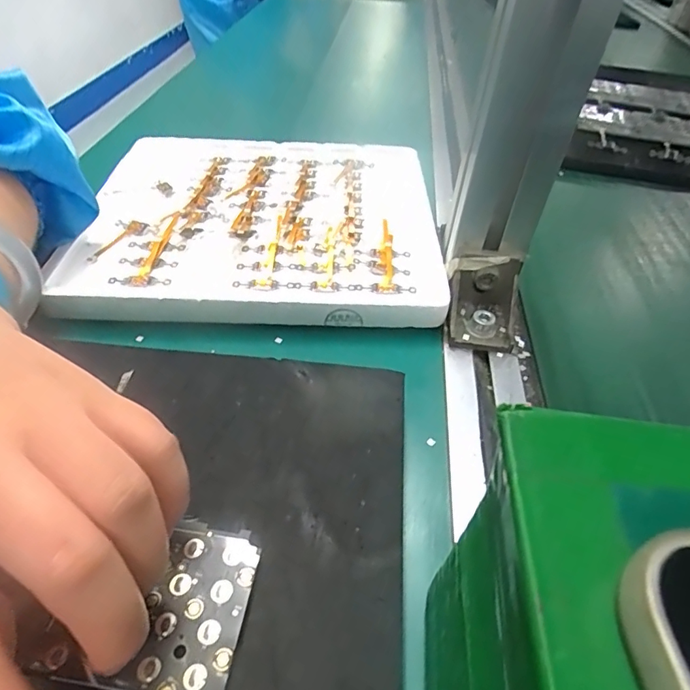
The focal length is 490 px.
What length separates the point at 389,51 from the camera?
89.2 cm

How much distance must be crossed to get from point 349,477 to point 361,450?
13 millimetres

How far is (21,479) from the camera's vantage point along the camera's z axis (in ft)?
0.38

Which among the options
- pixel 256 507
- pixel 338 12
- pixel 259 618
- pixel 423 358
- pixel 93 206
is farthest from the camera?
pixel 338 12

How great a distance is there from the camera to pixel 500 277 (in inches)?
10.25

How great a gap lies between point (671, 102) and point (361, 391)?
0.44 metres

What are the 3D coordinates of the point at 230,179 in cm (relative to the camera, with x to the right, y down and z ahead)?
(-8.7, -12.6, 37.1)

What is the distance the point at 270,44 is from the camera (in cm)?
114.3

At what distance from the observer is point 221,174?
1.235 feet

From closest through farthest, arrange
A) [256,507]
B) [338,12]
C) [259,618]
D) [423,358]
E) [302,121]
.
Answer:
[259,618], [256,507], [423,358], [338,12], [302,121]

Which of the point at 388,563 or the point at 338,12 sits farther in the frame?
the point at 338,12

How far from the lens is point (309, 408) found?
0.21 m

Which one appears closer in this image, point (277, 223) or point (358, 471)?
point (358, 471)

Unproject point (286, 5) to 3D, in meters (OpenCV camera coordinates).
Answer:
(-0.129, -0.750, 1.078)

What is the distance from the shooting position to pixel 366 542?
0.543 ft

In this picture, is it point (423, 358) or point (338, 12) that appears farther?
point (338, 12)

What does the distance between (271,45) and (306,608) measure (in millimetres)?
1275

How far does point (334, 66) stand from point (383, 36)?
0.18m

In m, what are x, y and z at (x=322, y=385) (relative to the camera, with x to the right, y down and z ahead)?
(-0.010, 0.018, 0.218)

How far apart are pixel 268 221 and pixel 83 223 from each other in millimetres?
111

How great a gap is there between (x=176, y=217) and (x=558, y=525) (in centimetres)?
30.4

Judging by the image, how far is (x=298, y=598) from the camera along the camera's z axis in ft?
0.50

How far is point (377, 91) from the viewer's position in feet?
3.14
